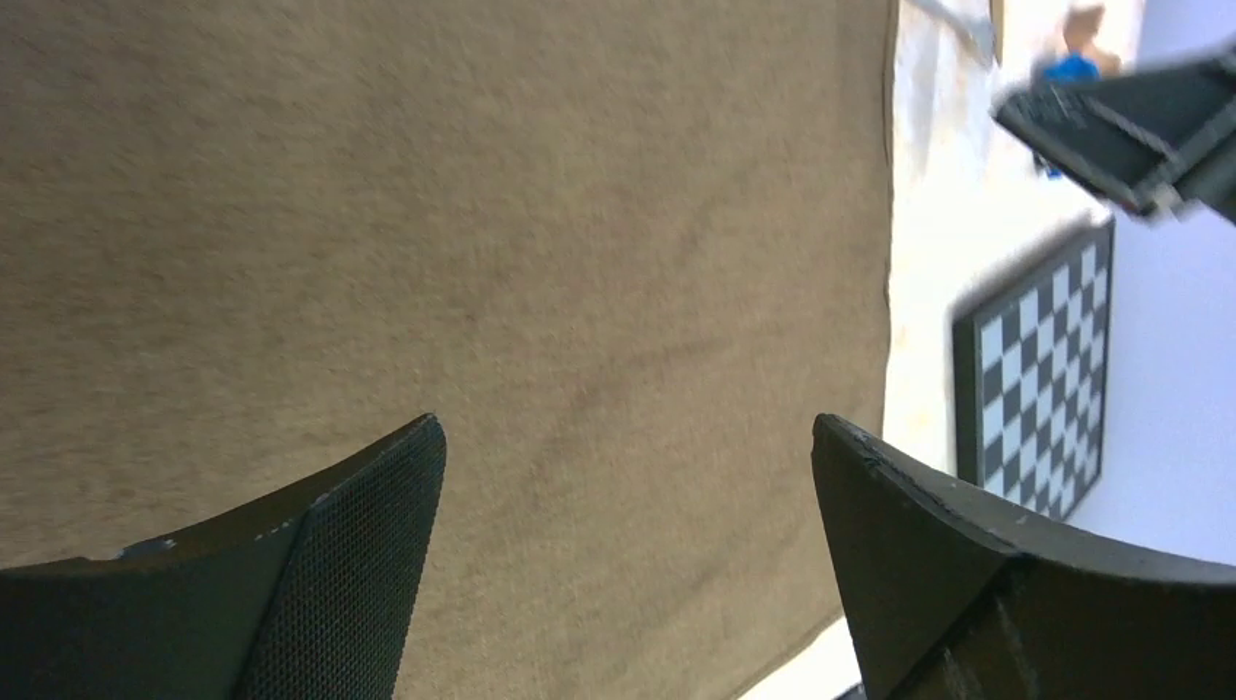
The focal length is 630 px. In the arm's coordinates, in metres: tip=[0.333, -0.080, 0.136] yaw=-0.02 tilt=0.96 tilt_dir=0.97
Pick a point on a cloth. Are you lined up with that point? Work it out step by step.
Cloth: at (503, 215)
Going straight down, the gripper lands at: (436, 371)
Offset right in the image ≈ 0.029 m
Offset up in the image ≈ 0.061 m
Image right, in the arm's axes = (cos(yaw), sin(yaw)) = (cos(-0.02), sin(-0.02)) = (1.000, -0.020)
Image up, in the arm's axes = (-sin(yaw), cos(yaw)) = (0.020, 1.000)
Move = offset right × image right + offset up × image up = 0.029 × (1.000, -0.020) + 0.061 × (0.020, 1.000) = (0.030, 0.060) m
New position = tip + move = (0.333, -0.080) + (0.030, 0.060) = (0.363, -0.020) m
Length of the move = √(0.030² + 0.060²) = 0.067 m
Lined up (within 0.02 m)? 0.067 ≥ 0.02, so no
